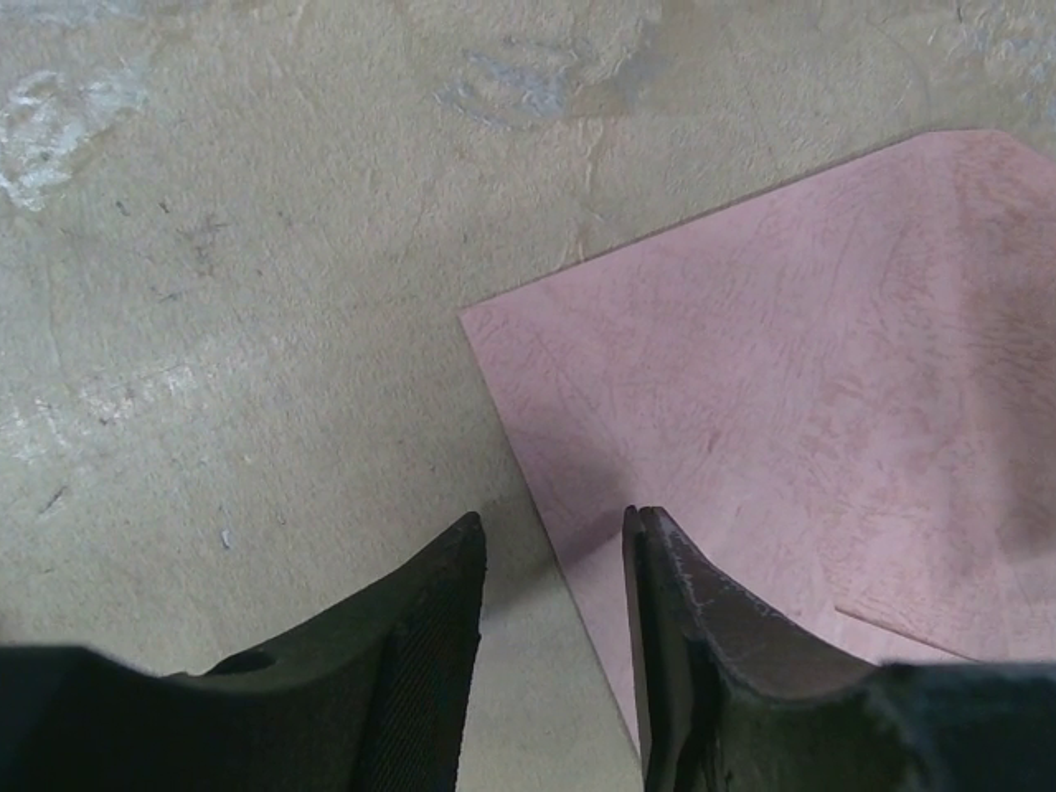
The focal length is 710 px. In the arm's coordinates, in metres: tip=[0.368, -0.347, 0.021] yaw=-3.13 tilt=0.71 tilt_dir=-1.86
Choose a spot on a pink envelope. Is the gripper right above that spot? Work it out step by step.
Pink envelope: pixel (779, 375)
Going straight down, the gripper lands at: (557, 507)
Error right in the image: about 0.052 m
Error up in the image: about 0.028 m
Image right, in the arm's axes = (cos(yaw), sin(yaw)) = (cos(-3.13), sin(-3.13)) = (-1.000, -0.012)
Image up, in the arm's axes = (-sin(yaw), cos(yaw)) = (0.012, -1.000)
Move = error right * image right + error up * image up = 0.052 * (-1.000, -0.012) + 0.028 * (0.012, -1.000) = (-0.052, -0.029) m
New position = tip + move = (0.368, -0.347) + (-0.052, -0.029) = (0.316, -0.376) m
Length of the move = sqrt((-0.052)^2 + (-0.029)^2) = 0.060 m
Lined up (within 0.02 m)? 0.060 >= 0.02, so no
